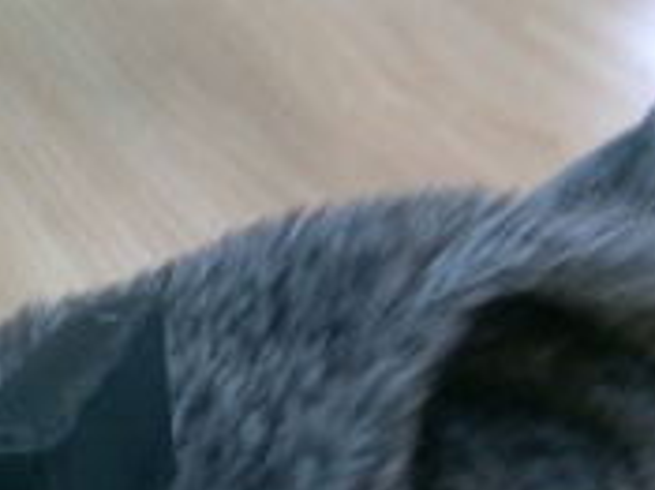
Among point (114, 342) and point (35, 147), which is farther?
point (35, 147)

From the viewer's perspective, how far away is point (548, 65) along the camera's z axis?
1.082 feet

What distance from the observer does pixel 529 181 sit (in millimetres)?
270

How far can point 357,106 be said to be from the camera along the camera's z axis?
29.0cm

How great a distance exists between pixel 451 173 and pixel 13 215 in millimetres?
133

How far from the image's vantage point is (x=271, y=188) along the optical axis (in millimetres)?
250

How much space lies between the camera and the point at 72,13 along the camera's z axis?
310 mm

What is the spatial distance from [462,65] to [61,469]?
278mm

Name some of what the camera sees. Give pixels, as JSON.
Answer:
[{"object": "cloth", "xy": [327, 316]}]

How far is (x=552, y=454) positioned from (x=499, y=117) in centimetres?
15.9

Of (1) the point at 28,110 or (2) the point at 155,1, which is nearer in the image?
(1) the point at 28,110

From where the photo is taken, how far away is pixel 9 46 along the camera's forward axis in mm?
288

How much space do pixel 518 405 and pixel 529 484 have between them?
1.6 cm

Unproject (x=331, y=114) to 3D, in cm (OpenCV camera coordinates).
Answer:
(0.2, -4.5, 28.4)

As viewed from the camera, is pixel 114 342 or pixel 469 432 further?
pixel 469 432

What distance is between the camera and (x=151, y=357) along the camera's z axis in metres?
0.094

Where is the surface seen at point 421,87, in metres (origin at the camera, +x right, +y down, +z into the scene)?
(0.035, -0.058, 0.304)

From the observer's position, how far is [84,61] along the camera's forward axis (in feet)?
0.945
